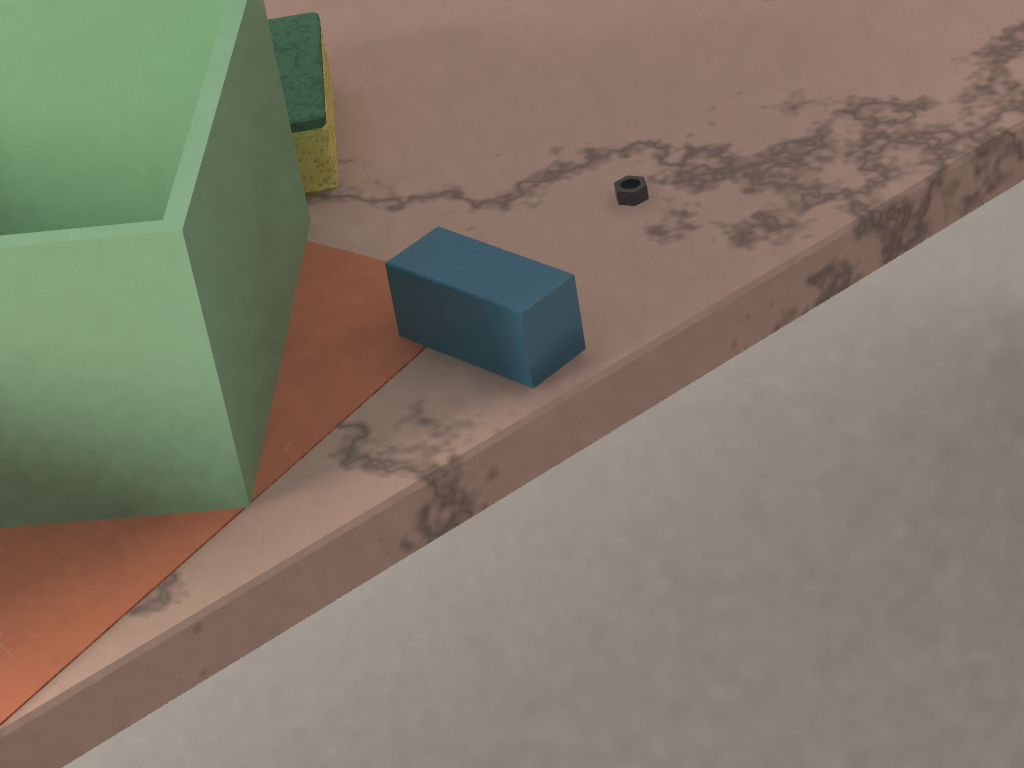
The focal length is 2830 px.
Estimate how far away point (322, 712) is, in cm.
199.9
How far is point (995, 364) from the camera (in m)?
2.23
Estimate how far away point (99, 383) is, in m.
1.01
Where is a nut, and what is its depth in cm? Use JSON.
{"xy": [631, 190], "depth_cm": 117.4}
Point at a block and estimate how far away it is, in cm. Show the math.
Location: (486, 306)
Endpoints: (386, 271), (584, 342)
Size in the image = sqrt((584 - 386)**2 + (342 - 271)**2) = 210 px
Physical size ~ 8.2 cm
Distance = focal length * physical size / size in the image = 2830 * 8.2 / 210 = 110.5 cm
